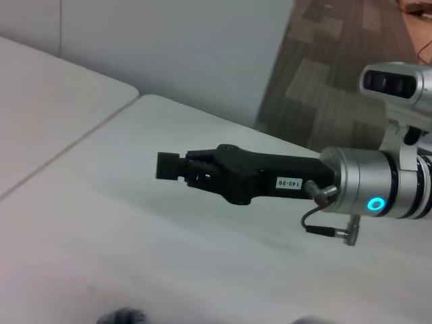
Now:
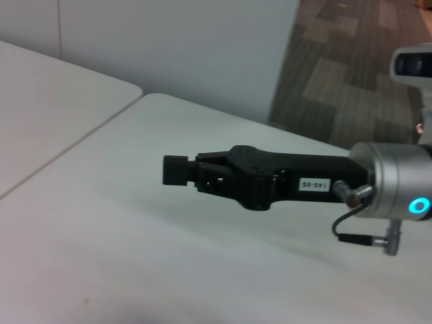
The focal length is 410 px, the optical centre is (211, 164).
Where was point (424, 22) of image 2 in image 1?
[406, 26]
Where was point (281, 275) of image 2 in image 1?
[257, 261]
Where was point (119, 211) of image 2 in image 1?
[118, 202]
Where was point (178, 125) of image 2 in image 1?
[170, 126]
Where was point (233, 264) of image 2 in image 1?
[217, 251]
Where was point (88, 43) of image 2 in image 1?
[87, 44]
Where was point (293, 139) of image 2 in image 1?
[273, 142]
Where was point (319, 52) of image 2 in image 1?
[303, 52]
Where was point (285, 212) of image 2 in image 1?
[262, 208]
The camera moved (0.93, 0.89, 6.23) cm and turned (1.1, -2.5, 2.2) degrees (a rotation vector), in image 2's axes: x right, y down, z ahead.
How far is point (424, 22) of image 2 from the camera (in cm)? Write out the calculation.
Match in image 1: (406, 26)
Lens distortion: small
Corrected for the turn = (406, 26) rotated by (-1.1, 2.5, -2.2) degrees = (422, 24)
Parallax in x = 422 − 424 = -2 px, too small to triangulate
Depth ≈ 465.3 cm
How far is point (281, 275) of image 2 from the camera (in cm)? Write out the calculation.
Match in image 1: (257, 261)
Lens distortion: small
Corrected for the turn = (257, 261) rotated by (-1.1, 2.5, -2.2) degrees = (279, 268)
Parallax in y = 268 − 275 = -7 px, too small to triangulate
Depth ≈ 39.1 cm
